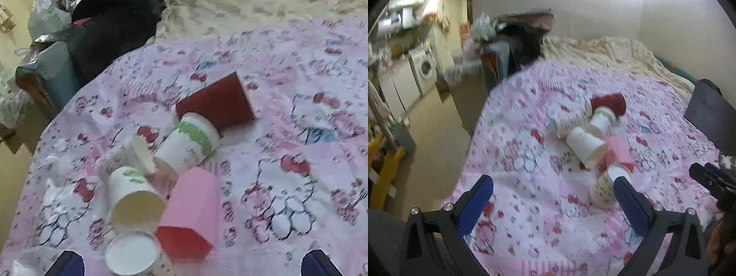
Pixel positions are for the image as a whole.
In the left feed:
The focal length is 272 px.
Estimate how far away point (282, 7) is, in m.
0.94
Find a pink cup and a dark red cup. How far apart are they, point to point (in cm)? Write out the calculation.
Pink cup: at (192, 214), depth ≈ 27.9 cm
Dark red cup: at (219, 102), depth ≈ 40.9 cm
Difference across the image ≈ 16.0 cm
Depth difference = 40.9 - 27.9 = 13.0 cm
Distance = √(difference across the image² + depth difference²) = √(16.0² + 13.0²) = 20.6 cm
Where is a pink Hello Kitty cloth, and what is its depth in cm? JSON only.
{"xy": [357, 192], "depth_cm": 29.3}
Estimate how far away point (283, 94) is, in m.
0.48
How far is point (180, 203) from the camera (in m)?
0.30
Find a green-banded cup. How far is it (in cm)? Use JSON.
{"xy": [190, 146], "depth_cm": 37.3}
